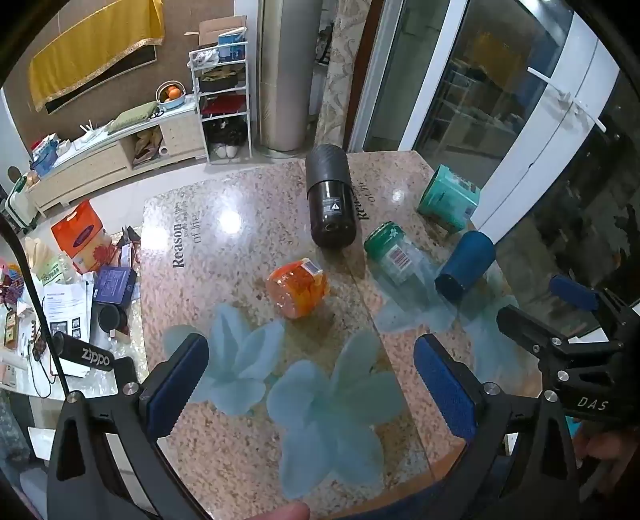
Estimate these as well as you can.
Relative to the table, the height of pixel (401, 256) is 5.8 cm.
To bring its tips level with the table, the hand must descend 19.1 cm.
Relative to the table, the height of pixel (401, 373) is 0.0 cm.
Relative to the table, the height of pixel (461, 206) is 7.8 cm.
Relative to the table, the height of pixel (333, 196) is 7.1 cm.
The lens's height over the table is 32.1 cm.
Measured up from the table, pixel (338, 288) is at 0.0 cm.
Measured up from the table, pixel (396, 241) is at 6.3 cm.
